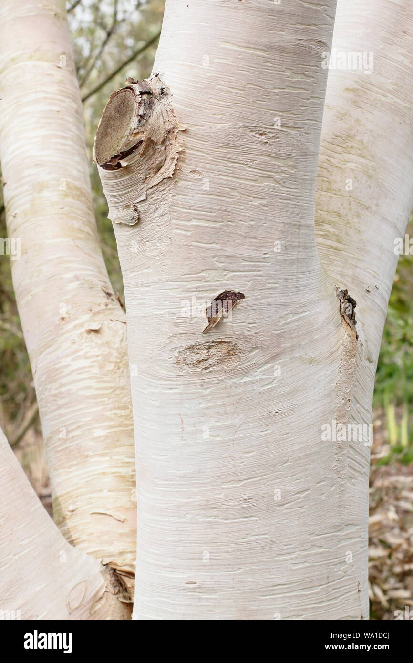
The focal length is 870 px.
Let me know the depth of the thin twig near (120, 67).
Answer:
1.39 m
